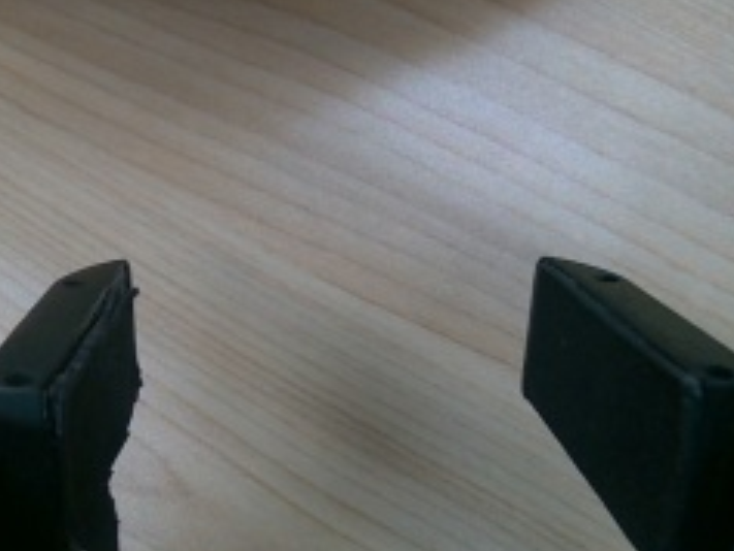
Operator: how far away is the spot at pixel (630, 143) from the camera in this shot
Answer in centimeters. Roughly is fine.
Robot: 16 centimeters
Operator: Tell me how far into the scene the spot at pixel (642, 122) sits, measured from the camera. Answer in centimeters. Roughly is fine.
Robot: 16 centimeters
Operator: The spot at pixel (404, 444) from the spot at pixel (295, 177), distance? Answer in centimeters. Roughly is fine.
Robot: 6 centimeters
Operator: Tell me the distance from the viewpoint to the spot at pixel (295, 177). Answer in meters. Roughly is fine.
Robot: 0.15 meters
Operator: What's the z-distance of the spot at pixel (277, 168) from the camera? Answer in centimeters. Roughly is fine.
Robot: 15 centimeters
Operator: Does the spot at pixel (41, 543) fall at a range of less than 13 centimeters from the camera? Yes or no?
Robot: Yes
